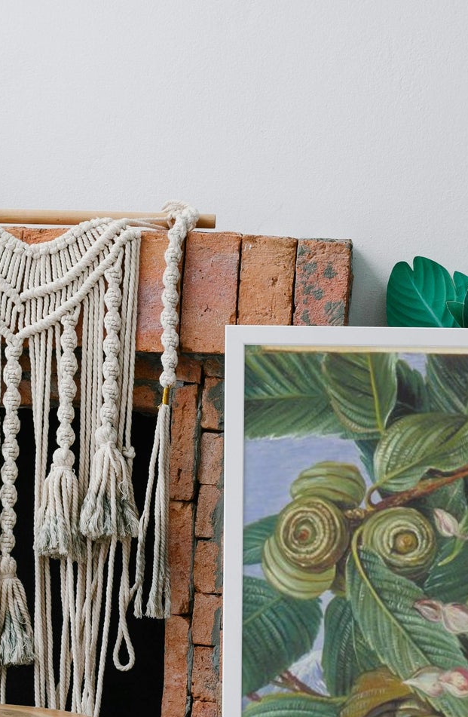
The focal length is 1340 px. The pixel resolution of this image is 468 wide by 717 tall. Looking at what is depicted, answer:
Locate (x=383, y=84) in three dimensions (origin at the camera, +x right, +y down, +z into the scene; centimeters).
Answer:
(25, -45, 226)

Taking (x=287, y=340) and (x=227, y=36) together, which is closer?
(x=287, y=340)

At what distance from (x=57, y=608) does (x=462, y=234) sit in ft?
2.98

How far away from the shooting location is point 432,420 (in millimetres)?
1791

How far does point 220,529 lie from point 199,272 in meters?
0.39

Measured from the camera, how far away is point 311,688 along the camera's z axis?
5.70ft

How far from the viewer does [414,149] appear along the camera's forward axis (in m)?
2.25

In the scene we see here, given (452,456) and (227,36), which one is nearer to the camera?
(452,456)

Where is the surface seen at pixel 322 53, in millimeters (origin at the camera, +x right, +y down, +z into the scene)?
(148, -497, 2274)

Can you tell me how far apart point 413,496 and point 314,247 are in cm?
45

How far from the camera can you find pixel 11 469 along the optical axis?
2.00 metres

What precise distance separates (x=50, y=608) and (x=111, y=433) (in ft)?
1.08

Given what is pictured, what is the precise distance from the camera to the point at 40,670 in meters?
1.99

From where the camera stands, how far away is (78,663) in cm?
198

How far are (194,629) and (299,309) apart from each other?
1.67ft

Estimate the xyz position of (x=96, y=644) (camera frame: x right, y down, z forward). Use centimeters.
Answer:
(-22, 46, 211)

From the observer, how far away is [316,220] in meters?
2.23

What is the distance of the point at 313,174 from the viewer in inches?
88.5

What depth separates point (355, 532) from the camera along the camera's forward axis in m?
1.77

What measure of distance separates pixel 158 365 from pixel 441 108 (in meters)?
0.65
